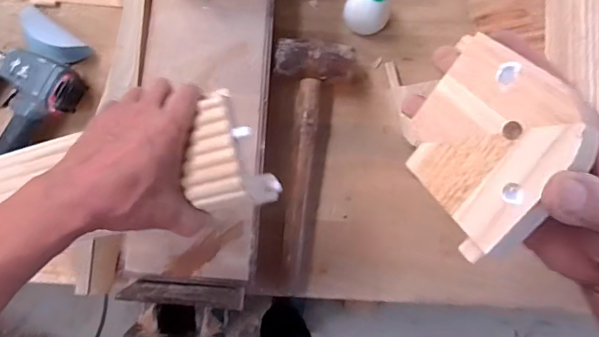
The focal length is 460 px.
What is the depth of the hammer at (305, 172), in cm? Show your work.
Opposite edges: (294, 38), (294, 292)
Physical size across the line of sight ≈ 33.9 cm
Size in pixels = 292 - 38 = 254 px
Depth = focal length × physical size / size in pixels = 460 × 33.9 / 254 = 61.4 cm
